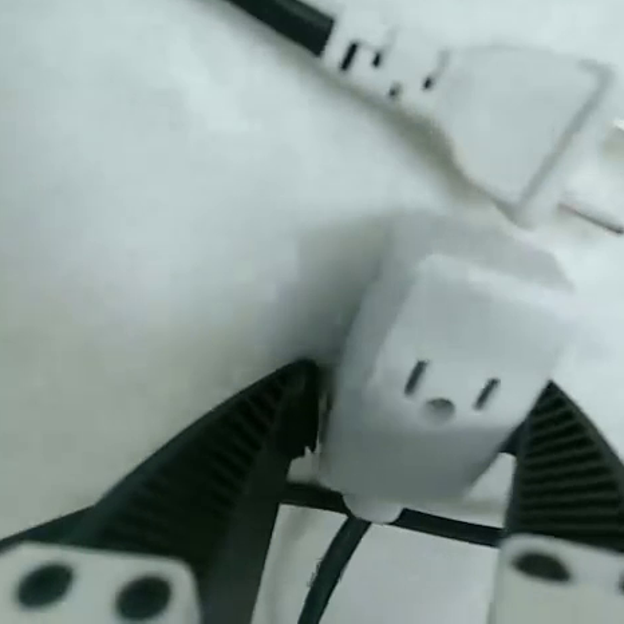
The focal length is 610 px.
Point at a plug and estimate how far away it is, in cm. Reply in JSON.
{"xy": [463, 326], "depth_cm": 9.1}
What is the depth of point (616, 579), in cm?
7.4
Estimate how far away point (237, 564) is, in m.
0.090
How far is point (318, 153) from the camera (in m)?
0.099
